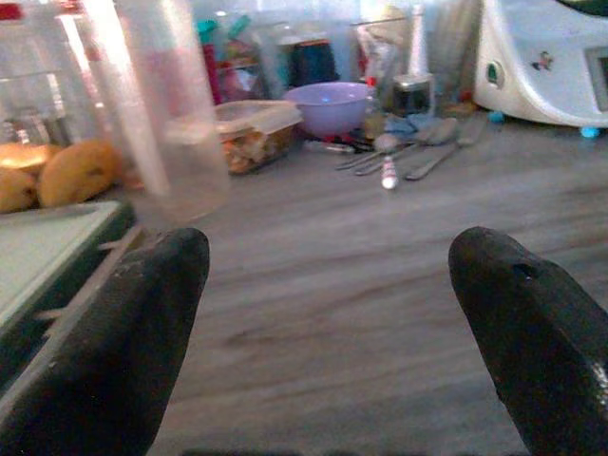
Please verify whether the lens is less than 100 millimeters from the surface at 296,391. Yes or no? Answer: no
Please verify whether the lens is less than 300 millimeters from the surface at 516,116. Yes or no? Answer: no
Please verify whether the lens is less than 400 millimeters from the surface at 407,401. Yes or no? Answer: yes
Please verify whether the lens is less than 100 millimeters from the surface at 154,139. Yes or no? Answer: no
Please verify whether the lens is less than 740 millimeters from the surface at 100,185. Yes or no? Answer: yes
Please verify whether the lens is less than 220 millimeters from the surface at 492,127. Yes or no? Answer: no
